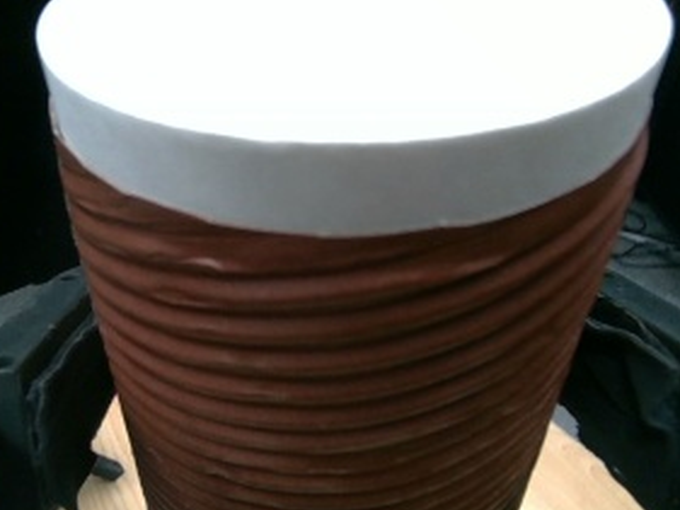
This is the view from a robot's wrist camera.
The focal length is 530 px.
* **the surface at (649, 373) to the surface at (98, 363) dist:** 8 cm
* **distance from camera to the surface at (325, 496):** 6 cm
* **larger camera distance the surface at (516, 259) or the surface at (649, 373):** the surface at (649, 373)
